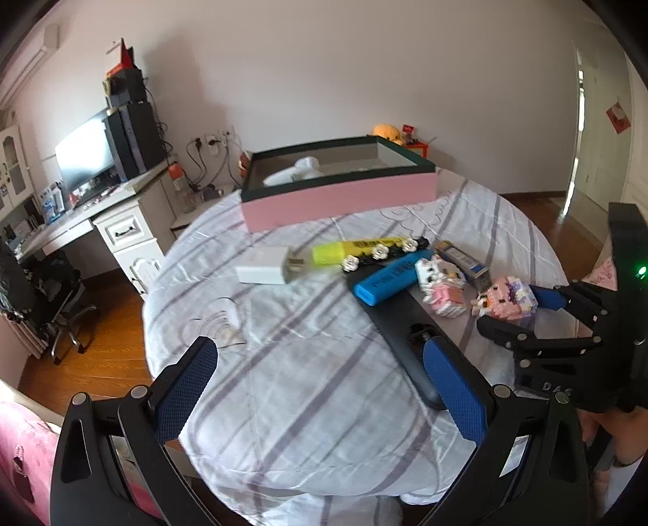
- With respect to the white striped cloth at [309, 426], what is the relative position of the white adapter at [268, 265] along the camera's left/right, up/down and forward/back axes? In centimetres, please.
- left: 4.2cm / up: 10.0cm / forward: 10.5cm
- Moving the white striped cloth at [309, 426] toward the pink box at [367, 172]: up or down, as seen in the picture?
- up
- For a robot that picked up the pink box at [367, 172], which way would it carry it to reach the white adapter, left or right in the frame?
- left
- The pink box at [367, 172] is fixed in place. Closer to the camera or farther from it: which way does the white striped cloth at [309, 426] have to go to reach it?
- farther
